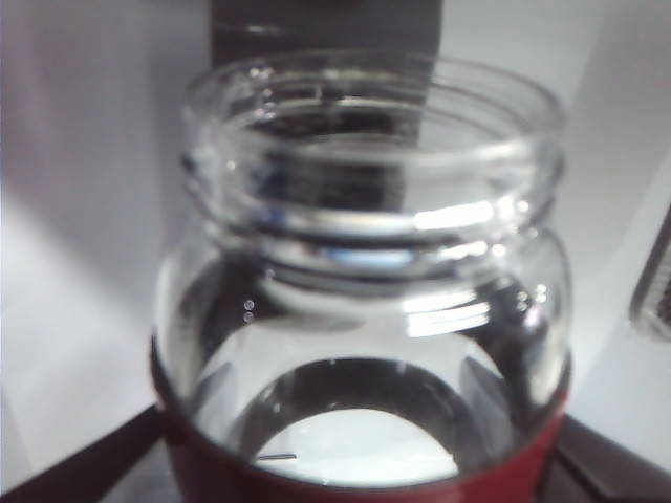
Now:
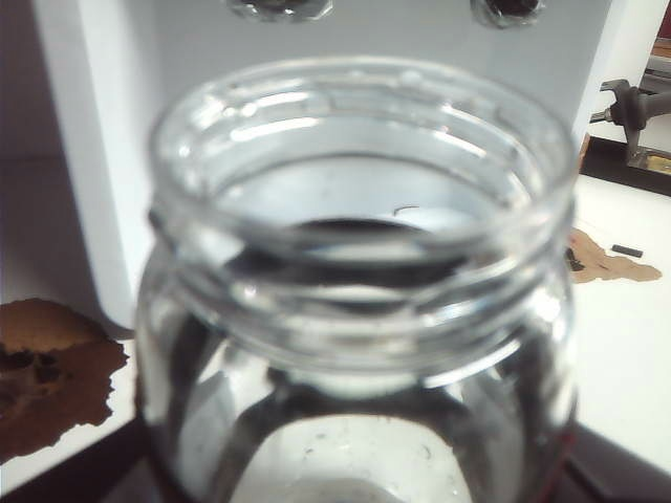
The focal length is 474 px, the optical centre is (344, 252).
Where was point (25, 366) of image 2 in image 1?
out of view
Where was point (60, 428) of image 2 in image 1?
out of view
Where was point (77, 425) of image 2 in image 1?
out of view
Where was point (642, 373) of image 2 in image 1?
out of view
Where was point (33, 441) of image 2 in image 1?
out of view
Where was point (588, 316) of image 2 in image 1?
out of view
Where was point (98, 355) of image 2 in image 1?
out of view
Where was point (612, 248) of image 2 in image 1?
out of view
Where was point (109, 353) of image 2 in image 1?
out of view
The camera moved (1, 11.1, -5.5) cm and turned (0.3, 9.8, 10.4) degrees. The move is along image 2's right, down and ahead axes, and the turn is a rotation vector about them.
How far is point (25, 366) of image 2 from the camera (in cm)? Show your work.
In image 1: out of view, so can't triangulate
Depth ≈ 22.4 cm
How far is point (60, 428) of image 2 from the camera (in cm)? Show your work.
In image 1: out of view, so can't triangulate
Depth ≈ 19.7 cm
